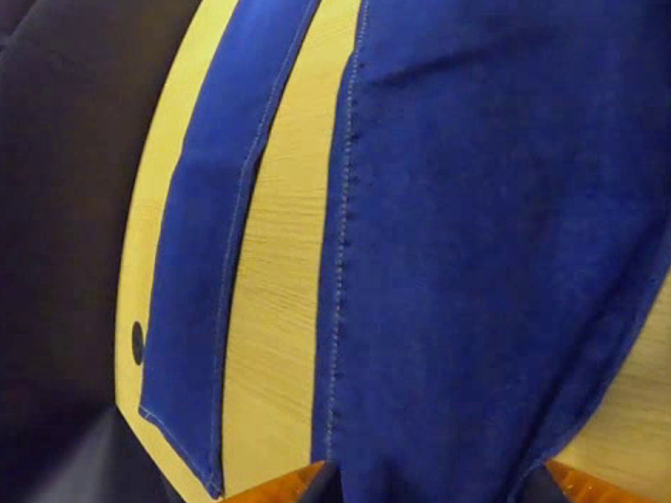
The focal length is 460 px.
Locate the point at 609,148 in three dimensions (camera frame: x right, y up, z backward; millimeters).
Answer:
(87, 39, -125)

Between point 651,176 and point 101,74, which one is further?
point 101,74

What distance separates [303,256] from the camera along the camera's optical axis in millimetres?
248

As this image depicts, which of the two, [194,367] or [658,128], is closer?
[658,128]

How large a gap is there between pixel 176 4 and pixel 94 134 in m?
0.23

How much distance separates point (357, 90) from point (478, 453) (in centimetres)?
19.6

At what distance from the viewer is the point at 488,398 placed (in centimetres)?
14.4

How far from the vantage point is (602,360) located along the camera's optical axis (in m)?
0.12

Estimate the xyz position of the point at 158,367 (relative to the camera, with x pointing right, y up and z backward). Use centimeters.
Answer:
(-17.6, -12.2, -40.5)

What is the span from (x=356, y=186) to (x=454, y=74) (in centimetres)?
7.5

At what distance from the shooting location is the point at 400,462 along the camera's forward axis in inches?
6.66

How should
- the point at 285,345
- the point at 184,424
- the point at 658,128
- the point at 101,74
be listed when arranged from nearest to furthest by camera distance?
1. the point at 658,128
2. the point at 285,345
3. the point at 184,424
4. the point at 101,74

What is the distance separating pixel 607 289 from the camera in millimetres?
120

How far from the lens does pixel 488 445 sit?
0.457ft

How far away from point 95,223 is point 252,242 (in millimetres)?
383

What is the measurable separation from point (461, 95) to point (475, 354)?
11.8 cm

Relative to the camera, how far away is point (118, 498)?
1.650 feet

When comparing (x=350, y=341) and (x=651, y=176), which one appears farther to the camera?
(x=350, y=341)

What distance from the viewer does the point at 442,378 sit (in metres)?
0.16

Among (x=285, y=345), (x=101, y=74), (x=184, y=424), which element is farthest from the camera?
(x=101, y=74)

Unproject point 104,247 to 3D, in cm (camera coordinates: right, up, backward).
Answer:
(-32.3, 0.7, -57.3)

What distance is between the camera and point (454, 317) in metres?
0.16

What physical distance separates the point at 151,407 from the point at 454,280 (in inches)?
15.26
